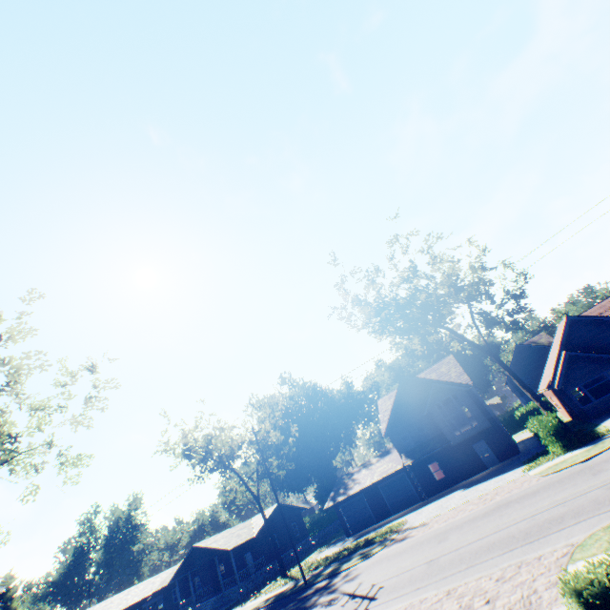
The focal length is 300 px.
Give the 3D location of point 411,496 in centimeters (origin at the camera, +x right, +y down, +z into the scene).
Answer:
(1101, 1980, 3159)

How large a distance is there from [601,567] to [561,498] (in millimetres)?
8191

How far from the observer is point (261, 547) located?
38.6m

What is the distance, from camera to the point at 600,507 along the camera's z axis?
10.5 metres

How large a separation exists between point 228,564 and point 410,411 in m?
32.1

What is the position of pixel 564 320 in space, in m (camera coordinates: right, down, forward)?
(24.19, 1.46, 28.41)

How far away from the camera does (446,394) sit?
31281 millimetres

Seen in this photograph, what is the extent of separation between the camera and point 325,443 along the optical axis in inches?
2569

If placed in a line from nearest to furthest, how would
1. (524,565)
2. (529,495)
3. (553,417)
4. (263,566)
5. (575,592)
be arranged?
1. (575,592)
2. (524,565)
3. (529,495)
4. (553,417)
5. (263,566)

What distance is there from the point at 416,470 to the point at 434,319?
728 inches

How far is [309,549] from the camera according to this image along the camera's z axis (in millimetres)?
37750

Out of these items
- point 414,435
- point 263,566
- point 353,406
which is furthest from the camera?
point 353,406

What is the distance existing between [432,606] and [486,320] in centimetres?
2106

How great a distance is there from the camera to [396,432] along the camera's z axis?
3391 cm

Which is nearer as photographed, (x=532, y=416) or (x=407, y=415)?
(x=532, y=416)

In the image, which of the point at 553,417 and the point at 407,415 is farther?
the point at 407,415

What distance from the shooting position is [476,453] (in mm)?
29656

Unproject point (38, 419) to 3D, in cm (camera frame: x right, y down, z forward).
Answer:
(-1814, 782, 2077)

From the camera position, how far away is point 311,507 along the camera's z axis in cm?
7794

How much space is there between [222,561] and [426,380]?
120 ft

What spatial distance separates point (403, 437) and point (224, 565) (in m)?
29.5

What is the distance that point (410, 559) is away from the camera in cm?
1572
